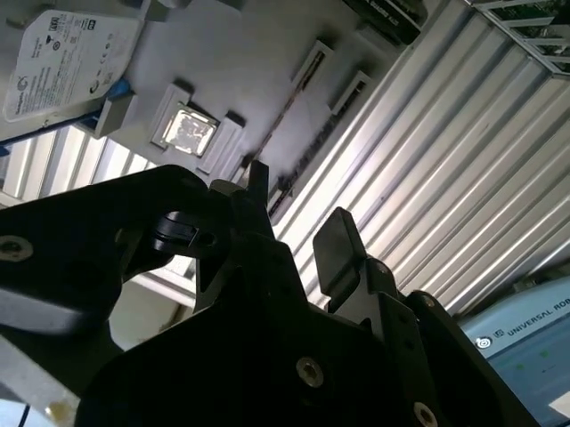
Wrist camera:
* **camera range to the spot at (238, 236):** 10.0 centimeters
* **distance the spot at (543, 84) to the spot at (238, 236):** 29.6 centimeters
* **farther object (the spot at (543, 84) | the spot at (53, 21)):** the spot at (543, 84)
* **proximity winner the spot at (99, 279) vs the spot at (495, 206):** the spot at (99, 279)
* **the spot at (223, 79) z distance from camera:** 27.1 centimeters
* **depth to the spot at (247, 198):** 12.0 centimeters
